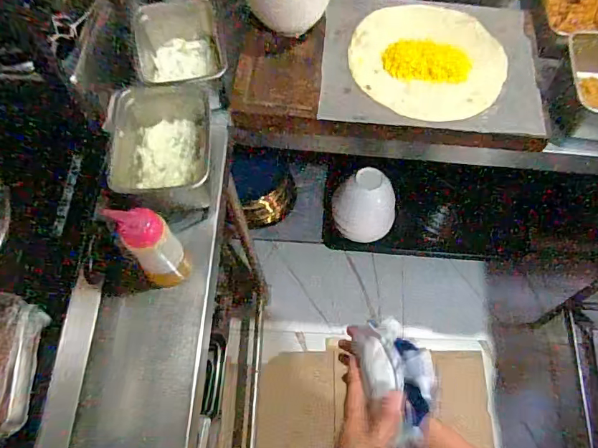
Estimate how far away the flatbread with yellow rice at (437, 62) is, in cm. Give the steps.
Opposite edges: (347, 60), (507, 60)
Actual size ≈ 27.0 cm
Size in the image = 507 − 347 = 160 px
Focal length ≈ 430 px
Depth = focal length × actual size / size in the image = 430 × 27.0 / 160 = 72.6 cm
